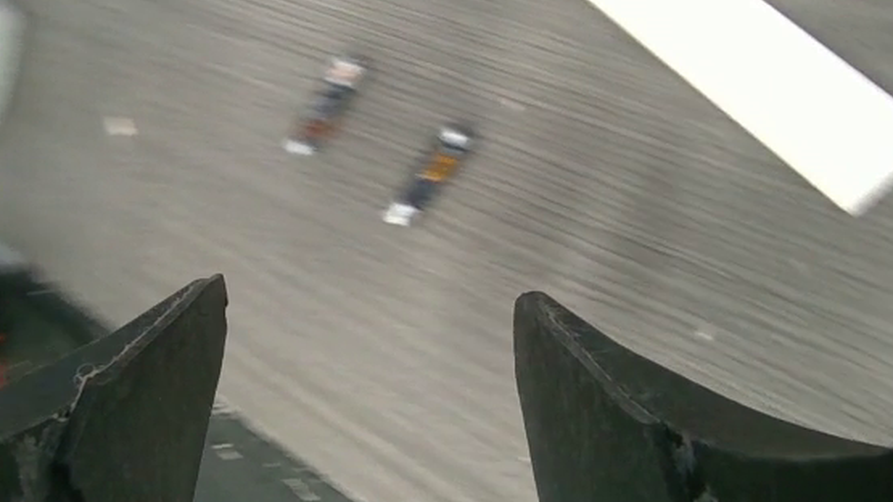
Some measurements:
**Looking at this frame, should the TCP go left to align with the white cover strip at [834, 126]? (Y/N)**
N

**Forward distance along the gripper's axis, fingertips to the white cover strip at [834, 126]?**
6.0 centimetres

